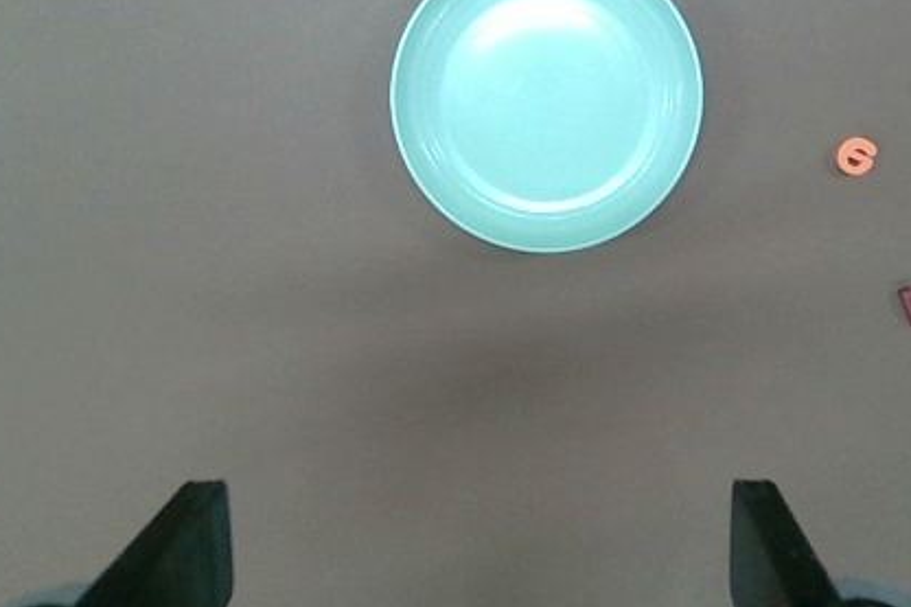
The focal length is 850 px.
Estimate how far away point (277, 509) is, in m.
0.60
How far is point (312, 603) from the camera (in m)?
0.61
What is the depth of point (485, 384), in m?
0.59
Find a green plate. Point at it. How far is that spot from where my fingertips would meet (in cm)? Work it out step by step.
Where the fingertips would meet: pixel (483, 499), depth ≈ 16.4 cm
Green plate: pixel (548, 93), depth ≈ 55.6 cm
Forward = object depth - fingertip depth = 55.6 - 16.4 = 39.2 cm
Right of the fingertips ≈ 1.8 cm
Down from the fingertips ≈ -11.8 cm
Total distance = √(forward² + right² + down²) = √(39.2² + 1.8² + (-11.8)²) = 41.0 cm
